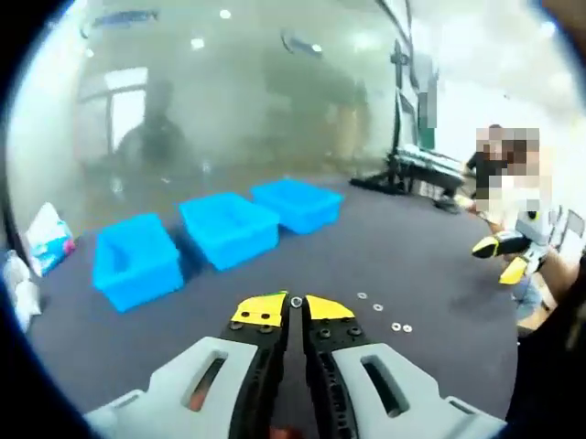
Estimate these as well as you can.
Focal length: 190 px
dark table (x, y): (394, 255)
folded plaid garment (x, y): not in frame
